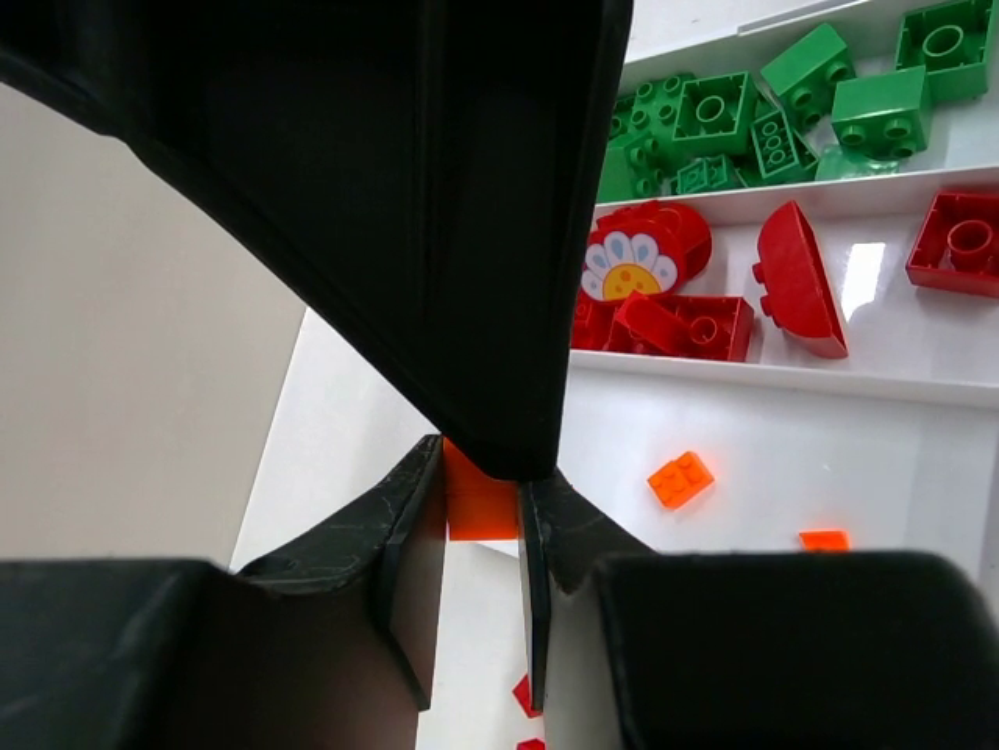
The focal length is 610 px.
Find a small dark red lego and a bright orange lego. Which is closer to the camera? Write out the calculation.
Small dark red lego: pixel (799, 303), depth ≈ 24.6 cm
Bright orange lego: pixel (684, 475), depth ≈ 28.5 cm
Comparison: 24.6 < 28.5
Answer: small dark red lego
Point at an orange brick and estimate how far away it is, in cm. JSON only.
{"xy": [834, 538], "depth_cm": 24.2}
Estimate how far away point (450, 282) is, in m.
0.095
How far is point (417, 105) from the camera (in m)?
0.084
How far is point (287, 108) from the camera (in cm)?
8.3
